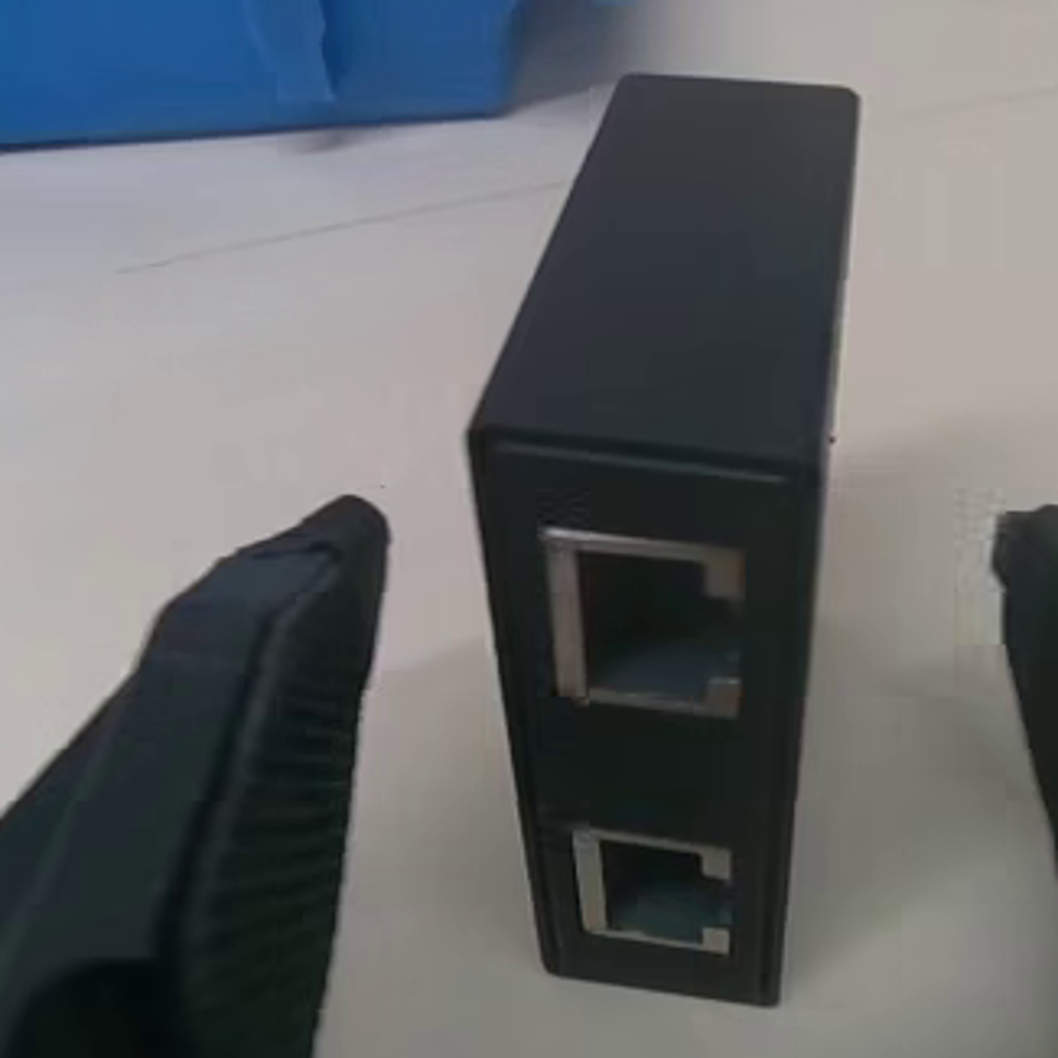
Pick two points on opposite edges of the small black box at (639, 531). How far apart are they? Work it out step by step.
Real span ≈ 2.1 cm
Endpoints: (478, 516), (818, 548)
Span in the image = √((818 − 478)² + (548 − 516)²) = 342 px
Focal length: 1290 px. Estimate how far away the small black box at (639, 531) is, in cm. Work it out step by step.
Distance = focal length × real span ÷ span in the image = 1290 × 2.1 ÷ 342 = 7.9 cm
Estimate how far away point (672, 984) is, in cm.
10.3
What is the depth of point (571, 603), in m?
0.09
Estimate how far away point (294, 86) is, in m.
0.23
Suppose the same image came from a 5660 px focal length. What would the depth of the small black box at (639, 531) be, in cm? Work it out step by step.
Distance = focal length × real span ÷ span in the image = 5660 × 2.1 ÷ 342 = 34.8 cm
